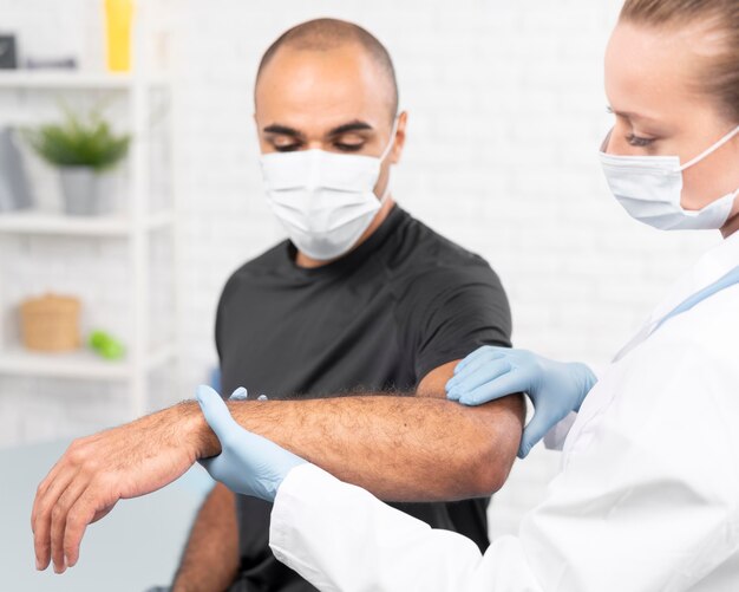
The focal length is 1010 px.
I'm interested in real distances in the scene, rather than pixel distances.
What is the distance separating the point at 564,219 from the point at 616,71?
2177 mm

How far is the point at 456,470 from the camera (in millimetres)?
1210

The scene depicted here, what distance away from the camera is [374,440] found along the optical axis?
3.96 ft

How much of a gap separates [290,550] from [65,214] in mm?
2586

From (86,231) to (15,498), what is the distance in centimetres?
141

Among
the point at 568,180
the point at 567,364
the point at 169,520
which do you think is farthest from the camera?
the point at 568,180

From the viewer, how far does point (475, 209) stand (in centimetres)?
329

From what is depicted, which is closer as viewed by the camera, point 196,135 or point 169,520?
point 169,520

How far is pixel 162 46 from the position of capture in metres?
3.44

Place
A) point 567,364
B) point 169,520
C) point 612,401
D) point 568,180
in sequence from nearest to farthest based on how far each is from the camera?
point 612,401, point 567,364, point 169,520, point 568,180

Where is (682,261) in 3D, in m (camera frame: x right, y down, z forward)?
(0.98, -0.11, 3.15)

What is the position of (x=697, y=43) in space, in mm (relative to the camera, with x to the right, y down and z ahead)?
(329, -254, 1012)

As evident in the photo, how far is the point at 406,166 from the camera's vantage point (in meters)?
3.29

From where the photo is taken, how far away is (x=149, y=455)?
1.11 meters

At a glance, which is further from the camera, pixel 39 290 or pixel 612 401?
pixel 39 290

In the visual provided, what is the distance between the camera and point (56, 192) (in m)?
3.61

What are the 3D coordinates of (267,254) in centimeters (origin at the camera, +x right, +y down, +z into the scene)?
(-19, -8, 186)

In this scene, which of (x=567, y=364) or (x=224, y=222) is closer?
(x=567, y=364)

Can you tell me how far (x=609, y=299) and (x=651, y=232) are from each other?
9.9 inches

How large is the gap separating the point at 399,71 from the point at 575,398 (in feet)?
6.83

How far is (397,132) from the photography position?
1.70 metres

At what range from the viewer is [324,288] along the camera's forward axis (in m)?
1.66

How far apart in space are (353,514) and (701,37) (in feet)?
1.95
